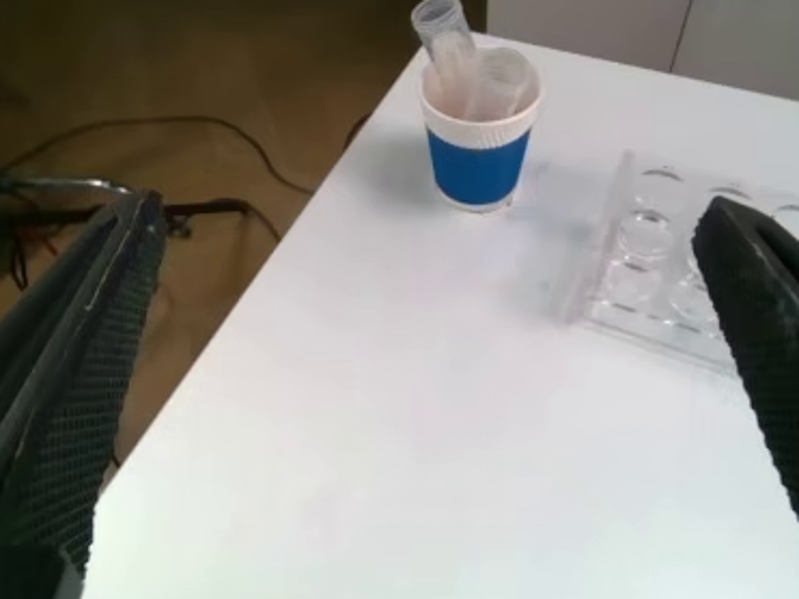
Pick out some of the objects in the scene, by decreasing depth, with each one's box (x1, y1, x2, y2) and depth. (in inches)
clear plastic tube: [463, 47, 532, 123]; 17.7 in
blue and white paper cup: [420, 67, 543, 213]; 17.5 in

